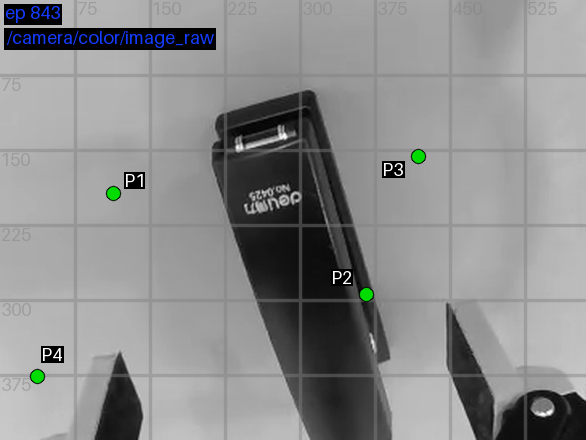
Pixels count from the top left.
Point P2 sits 212 mm from the camera.
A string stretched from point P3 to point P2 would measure 54 mm.
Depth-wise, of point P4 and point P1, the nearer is point P1.
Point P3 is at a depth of 192 mm.
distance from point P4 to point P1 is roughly 100 mm
